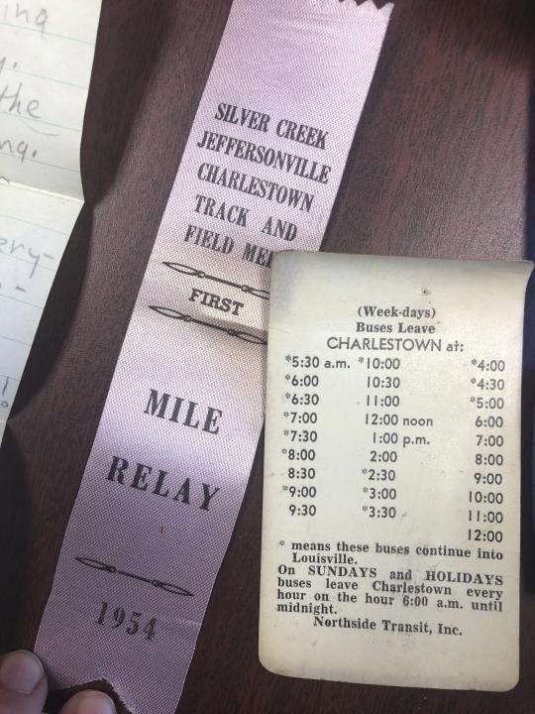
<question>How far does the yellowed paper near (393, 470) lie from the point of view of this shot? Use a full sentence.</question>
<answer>The range from the camera to the yellowed paper near (393, 470) is 22.0 centimeters.</answer>
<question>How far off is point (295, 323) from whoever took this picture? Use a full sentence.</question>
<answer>Point (295, 323) is at a depth of 22.1 centimeters.</answer>
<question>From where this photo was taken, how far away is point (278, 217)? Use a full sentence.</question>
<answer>Seen from the camera, point (278, 217) lies at a depth of 22.2 centimeters.</answer>
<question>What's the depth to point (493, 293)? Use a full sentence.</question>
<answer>Point (493, 293) sits 22.0 centimeters from the camera.</answer>
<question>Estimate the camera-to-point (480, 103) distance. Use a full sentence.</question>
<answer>Point (480, 103) is at a depth of 22.3 centimeters.</answer>
